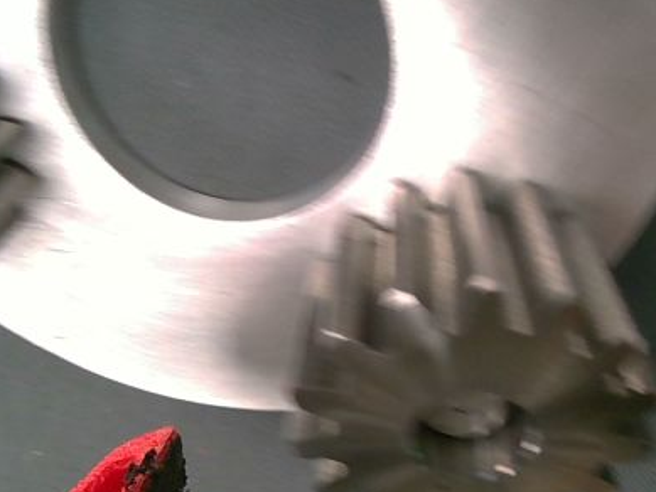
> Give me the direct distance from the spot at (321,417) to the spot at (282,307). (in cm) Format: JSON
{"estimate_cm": 3.2}
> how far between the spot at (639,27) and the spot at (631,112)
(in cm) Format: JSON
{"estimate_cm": 1.2}
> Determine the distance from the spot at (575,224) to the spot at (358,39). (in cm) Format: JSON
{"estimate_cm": 4.3}
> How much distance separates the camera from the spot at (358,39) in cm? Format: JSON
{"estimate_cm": 9.5}
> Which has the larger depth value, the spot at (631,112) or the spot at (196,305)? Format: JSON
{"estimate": "spot at (196,305)"}
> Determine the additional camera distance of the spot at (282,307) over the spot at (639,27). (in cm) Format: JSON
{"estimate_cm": 2.9}
